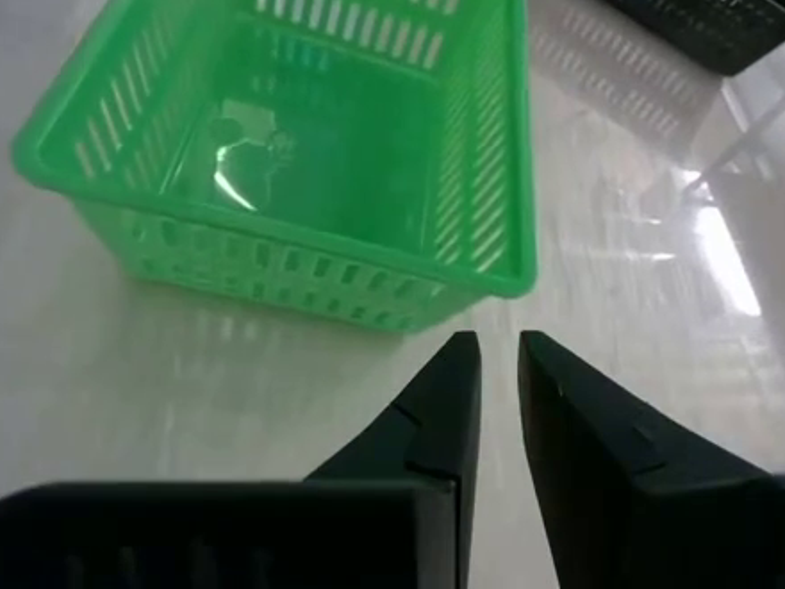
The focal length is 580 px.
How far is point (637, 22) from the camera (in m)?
0.359
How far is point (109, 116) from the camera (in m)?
0.146
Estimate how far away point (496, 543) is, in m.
0.168
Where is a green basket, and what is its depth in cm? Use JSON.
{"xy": [291, 134], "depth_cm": 21.8}
